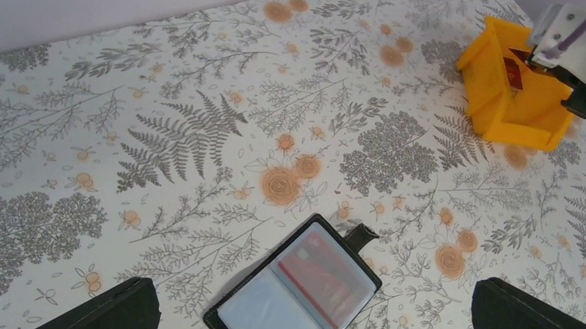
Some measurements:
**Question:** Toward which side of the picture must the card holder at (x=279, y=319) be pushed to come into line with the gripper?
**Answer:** Right.

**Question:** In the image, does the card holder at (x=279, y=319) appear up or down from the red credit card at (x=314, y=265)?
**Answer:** Down.

